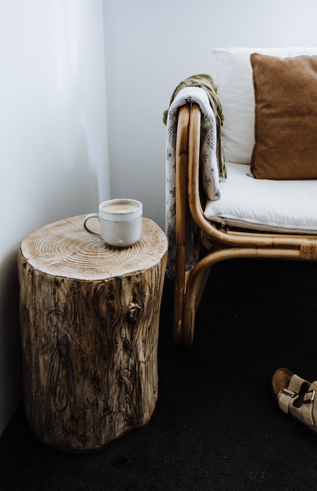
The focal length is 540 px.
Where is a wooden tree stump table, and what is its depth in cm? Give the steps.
Location: (89, 333)
Edge pixels: (85, 451), (93, 221)
Apparent span = sqrt((93 - 85)^2 + (451 - 221)^2) = 230 px
True span ≈ 47.2 cm
Distance from the camera = focal length * true span / apparent span = 540 * 47.2 / 230 = 110.8 cm
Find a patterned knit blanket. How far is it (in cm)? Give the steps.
Location: (205, 169)
Edge pixels: (174, 277), (199, 87)
Apparent span = sqrt((199 - 174)^2 + (277 - 87)^2) = 192 px
True span ≈ 46.4 cm
Distance from the camera = focal length * true span / apparent span = 540 * 46.4 / 192 = 130.5 cm
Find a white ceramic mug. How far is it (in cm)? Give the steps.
Location: (118, 222)
Edge pixels: (84, 228), (141, 217)
Apparent span = sqrt((141 - 84)^2 + (228 - 217)^2) = 58 px
True span ≈ 12.4 cm
Distance from the camera = focal length * true span / apparent span = 540 * 12.4 / 58 = 115.4 cm
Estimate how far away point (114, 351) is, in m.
1.092
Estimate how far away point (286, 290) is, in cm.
177.3
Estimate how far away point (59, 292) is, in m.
1.034
